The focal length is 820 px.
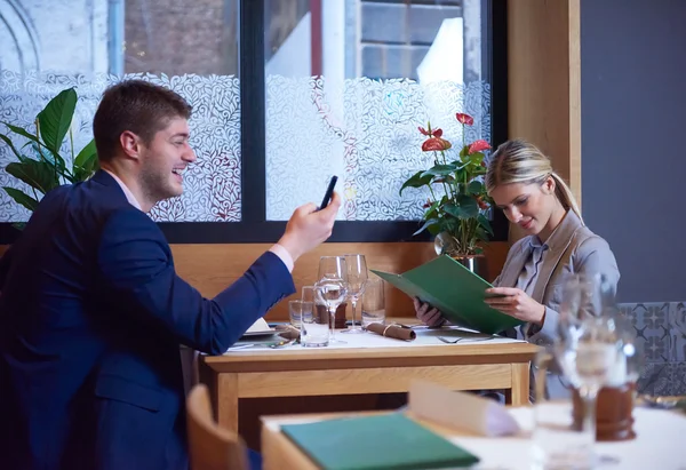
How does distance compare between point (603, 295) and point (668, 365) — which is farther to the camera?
point (668, 365)

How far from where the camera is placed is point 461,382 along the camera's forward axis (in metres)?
2.08

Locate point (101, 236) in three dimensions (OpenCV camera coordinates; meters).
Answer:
(-0.49, 0.00, 1.64)

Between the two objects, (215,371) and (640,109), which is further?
(640,109)

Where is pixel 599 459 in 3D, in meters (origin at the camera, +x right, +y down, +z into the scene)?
(0.32, 0.28, 1.02)

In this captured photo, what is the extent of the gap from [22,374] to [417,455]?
971mm

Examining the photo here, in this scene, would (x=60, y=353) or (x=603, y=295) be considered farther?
(x=60, y=353)

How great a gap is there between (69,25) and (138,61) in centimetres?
29

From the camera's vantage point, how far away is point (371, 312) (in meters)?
2.53

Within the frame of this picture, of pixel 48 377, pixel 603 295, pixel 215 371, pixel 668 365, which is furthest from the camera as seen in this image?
pixel 668 365

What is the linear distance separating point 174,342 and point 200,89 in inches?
63.4

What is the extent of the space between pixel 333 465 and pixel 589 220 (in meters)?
2.31

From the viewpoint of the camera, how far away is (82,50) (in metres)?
3.08

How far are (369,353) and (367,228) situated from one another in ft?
4.16

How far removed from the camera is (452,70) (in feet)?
11.0

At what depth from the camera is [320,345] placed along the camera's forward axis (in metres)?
2.11

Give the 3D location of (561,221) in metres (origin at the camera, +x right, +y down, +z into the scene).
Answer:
(0.68, -0.04, 2.52)

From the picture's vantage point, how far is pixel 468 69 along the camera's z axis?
11.0ft

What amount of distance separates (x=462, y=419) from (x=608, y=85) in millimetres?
2224

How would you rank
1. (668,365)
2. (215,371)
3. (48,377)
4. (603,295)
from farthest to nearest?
(668,365) → (215,371) → (48,377) → (603,295)

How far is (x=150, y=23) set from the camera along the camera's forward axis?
3.13 meters

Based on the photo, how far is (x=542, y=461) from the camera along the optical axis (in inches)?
38.4

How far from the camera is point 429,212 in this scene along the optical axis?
3.08 meters
